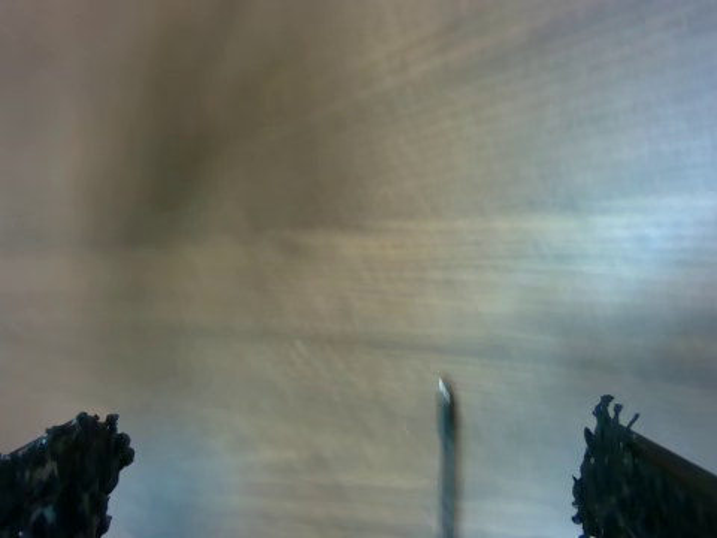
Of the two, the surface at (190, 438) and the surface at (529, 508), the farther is the surface at (190, 438).
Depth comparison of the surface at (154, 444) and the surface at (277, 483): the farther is the surface at (154, 444).
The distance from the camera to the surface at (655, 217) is twenty-four centimetres.
